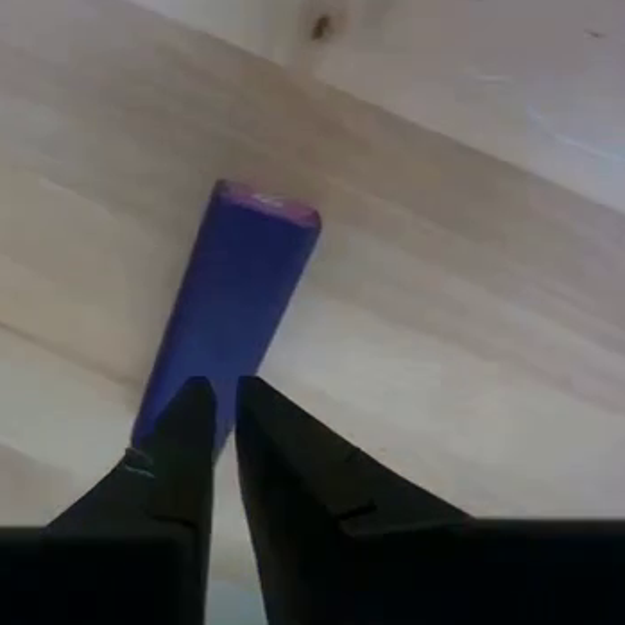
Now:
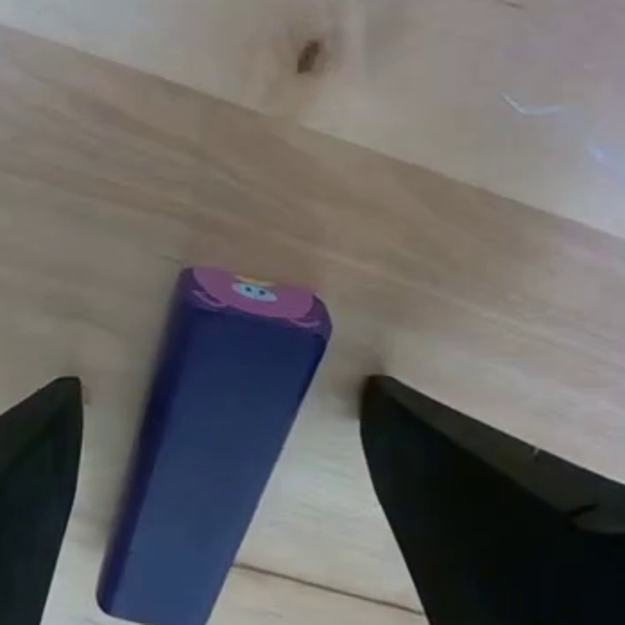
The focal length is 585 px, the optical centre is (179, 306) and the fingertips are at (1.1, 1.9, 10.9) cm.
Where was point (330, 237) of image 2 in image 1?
[327, 164]
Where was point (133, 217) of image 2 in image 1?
[186, 140]
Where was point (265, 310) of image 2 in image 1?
[272, 211]
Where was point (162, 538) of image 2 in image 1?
[195, 356]
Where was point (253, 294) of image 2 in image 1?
[266, 201]
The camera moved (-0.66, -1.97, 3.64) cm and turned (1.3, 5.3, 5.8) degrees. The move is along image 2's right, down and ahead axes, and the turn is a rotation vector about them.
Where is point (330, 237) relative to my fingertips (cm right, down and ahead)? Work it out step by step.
Same point in image 1: (327, 164)
Lens distortion: small
Without the rotation = (327, 164) rotated by (-1.3, -5.3, -5.8) degrees = (256, 169)
Disparity in x = 256 - 330 = -74 px
Pixels from centre = 256 - 179 = 77 px
Depth = (focal length × move right - pixels from centre × move ahead) / disparity = (585 × (-0.66) - 77 × 3.64) / (-74) = (-386.1 - 280.28) / (-74) = -666.38 / (-74) = 9.0 cm
Right of the camera = (x - centre x) × depth / focal length = (330 - 179) × 9.0 / 585 = 2.3 cm
Down from the camera = (y - centre y) × depth / focal length = (237 - 306) × 9.0 / 585 = -1.1 cm
Offset = (right, down, depth) - fingertips = (2.3, -1.1, 9.0) - (1.1, 1.9, 10.9) = (1.2, -3.0, -1.9) cm
Is that point where the fingertips would close? no
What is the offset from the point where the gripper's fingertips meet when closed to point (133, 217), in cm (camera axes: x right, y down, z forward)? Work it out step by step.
Same point in image 1: (186, 140)
Lens distortion: small
Without the rotation = (186, 140) rotated by (-1.3, -5.3, -5.8) degrees = (116, 156)
Disparity in y = 156 - 217 = -61 px
Pixels from centre = 156 - 306 = -150 px
Depth = (focal length × move down - pixels from centre × move ahead) / disparity = (585 × (-1.97) - (-150) × 3.64) / (-61) = (-1152.45 - (-546)) / (-61) = -606.45 / (-61) = 9.9 cm
Right of the camera = (x - centre x) × depth / focal length = (133 - 179) × 9.9 / 585 = -0.8 cm
Down from the camera = (y - centre y) × depth / focal length = (217 - 306) × 9.9 / 585 = -1.5 cm
Offset = (right, down, depth) - fingertips = (-0.8, -1.5, 9.9) - (1.1, 1.9, 10.9) = (-1.9, -3.4, -1.0) cm
Is that point where the fingertips would close? no
